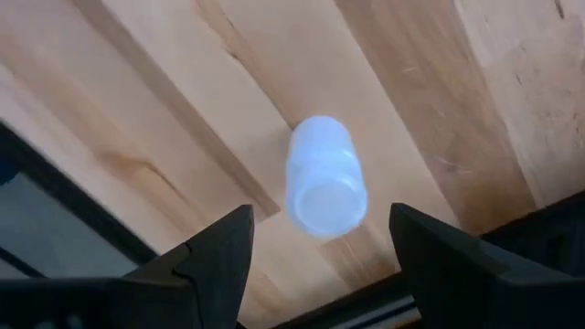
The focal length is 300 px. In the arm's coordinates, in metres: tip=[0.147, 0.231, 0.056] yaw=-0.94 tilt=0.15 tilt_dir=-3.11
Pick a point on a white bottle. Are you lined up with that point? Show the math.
White bottle: pixel (325, 178)
Where the gripper would land: (326, 214)
Gap right in the image ~ -0.001 m
Gap up in the image ~ 0.013 m
Image right, in the arm's axes = (cos(yaw), sin(yaw)) = (cos(-0.94), sin(-0.94)) = (0.590, -0.808)
Image up, in the arm's axes = (-sin(yaw), cos(yaw)) = (0.808, 0.590)
Move = gap right * image right + gap up * image up = -0.001 * (0.590, -0.808) + 0.013 * (0.808, 0.590) = (0.010, 0.008) m
Target = tip + move = (0.147, 0.231) + (0.010, 0.008) = (0.157, 0.239) m
Distance to move = sqrt(0.010**2 + 0.008**2) = 0.013 m
Lined up (within 0.02 m)? 0.013 < 0.02, so yes
